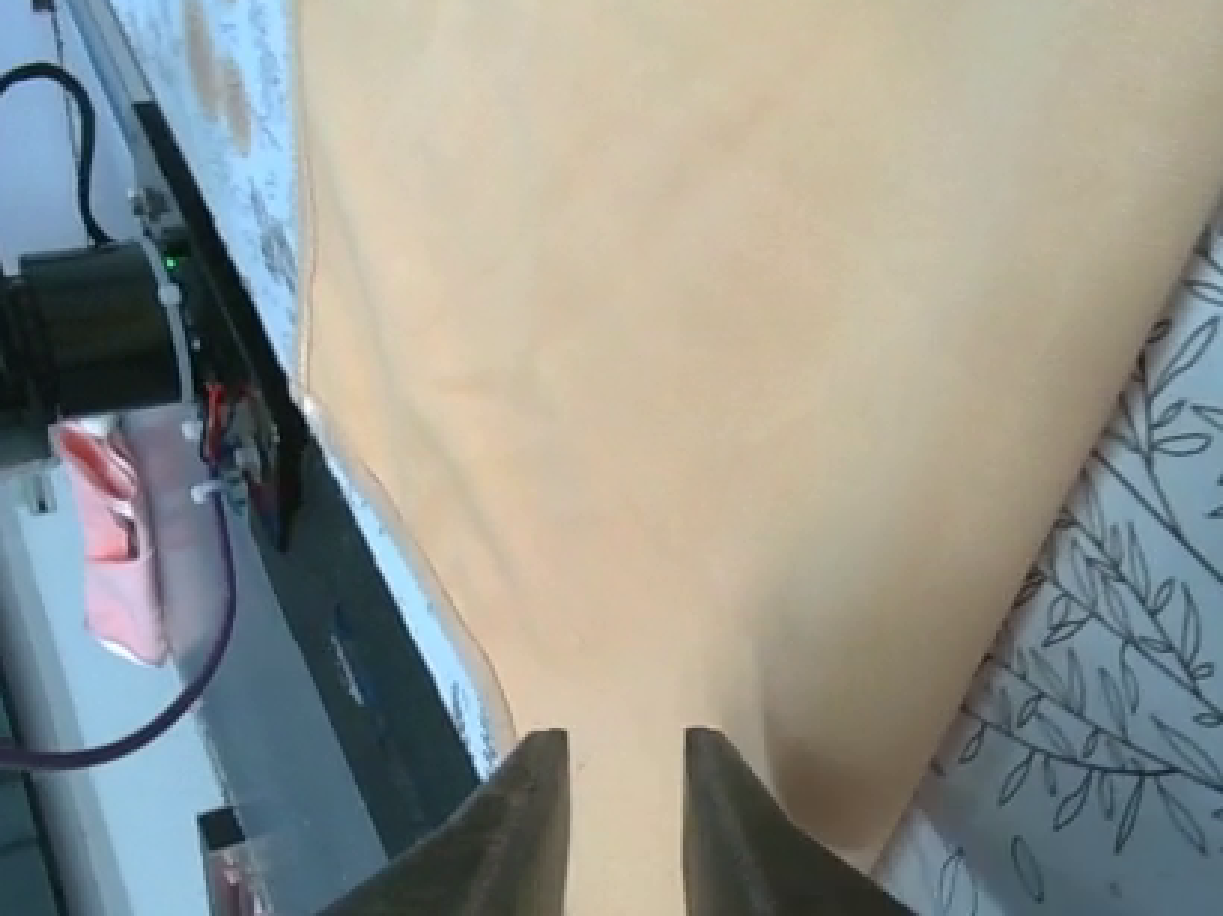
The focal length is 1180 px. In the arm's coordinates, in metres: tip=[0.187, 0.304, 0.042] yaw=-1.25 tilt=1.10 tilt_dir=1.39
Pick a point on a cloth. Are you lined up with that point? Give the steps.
Cloth: at (747, 213)
Spot straight below the gripper: (801, 702)
Offset right in the picture ≈ -0.016 m
Offset up in the picture ≈ 0.063 m
Picture right, in the arm's axes = (cos(yaw), sin(yaw)) = (cos(-1.25), sin(-1.25)) = (0.315, -0.949)
Picture up, in the arm's axes = (-sin(yaw), cos(yaw)) = (0.949, 0.315)
Move = offset right × picture right + offset up × picture up = -0.016 × (0.315, -0.949) + 0.063 × (0.949, 0.315) = (0.055, 0.035) m
Target = tip + move = (0.187, 0.304) + (0.055, 0.035) = (0.242, 0.339) m
Length of the move = √(0.055² + 0.035²) = 0.065 m
Lined up (within 0.02 m)? 0.065 ≥ 0.02, so no
